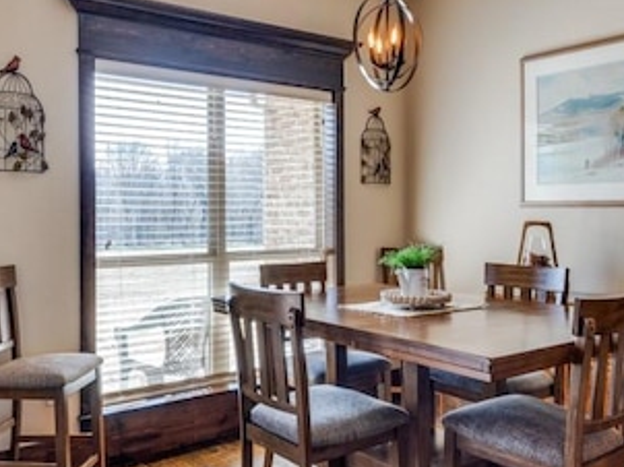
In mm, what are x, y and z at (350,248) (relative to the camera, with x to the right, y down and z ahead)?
(240, 99, 4319)

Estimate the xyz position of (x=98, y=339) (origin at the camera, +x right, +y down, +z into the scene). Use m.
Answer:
(-1.13, 0.56, 3.28)

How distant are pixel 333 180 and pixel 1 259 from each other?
7.03ft

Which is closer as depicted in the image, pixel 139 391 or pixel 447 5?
pixel 139 391

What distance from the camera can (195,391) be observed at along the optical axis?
3578 mm

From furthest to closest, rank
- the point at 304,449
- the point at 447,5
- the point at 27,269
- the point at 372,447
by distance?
1. the point at 447,5
2. the point at 27,269
3. the point at 372,447
4. the point at 304,449

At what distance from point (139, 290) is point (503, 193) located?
231cm

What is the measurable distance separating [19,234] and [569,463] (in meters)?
2.46

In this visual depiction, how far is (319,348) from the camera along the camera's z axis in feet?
13.0

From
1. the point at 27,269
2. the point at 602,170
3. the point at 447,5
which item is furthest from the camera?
the point at 447,5

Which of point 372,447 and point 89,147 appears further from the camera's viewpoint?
point 89,147

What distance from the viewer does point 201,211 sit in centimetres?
362

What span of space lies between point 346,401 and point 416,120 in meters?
2.87

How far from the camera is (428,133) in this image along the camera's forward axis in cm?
453

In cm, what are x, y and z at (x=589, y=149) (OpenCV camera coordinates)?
(152, -47, 364)

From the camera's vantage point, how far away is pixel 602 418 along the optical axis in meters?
1.88

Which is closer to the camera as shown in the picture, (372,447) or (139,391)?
(372,447)

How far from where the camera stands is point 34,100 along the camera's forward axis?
9.64 feet

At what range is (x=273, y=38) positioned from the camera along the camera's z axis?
12.6ft

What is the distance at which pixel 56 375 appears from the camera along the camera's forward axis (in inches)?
99.9

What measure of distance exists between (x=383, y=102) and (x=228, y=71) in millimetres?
1321

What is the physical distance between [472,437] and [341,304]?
814mm

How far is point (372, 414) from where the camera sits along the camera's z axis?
82.2 inches
